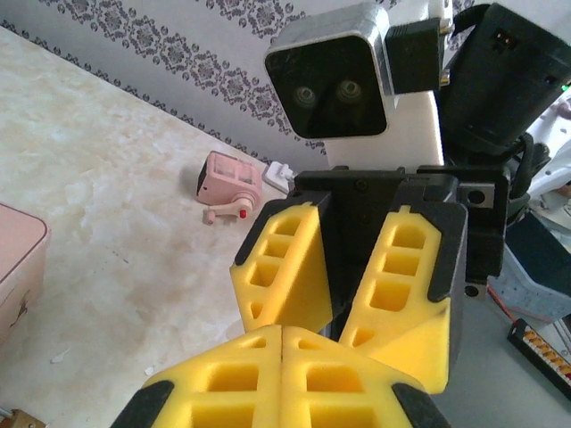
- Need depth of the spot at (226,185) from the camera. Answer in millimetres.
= 470
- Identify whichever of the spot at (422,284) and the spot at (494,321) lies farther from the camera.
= spot at (494,321)
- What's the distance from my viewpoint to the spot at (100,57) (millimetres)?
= 650
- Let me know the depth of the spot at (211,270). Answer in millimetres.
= 420
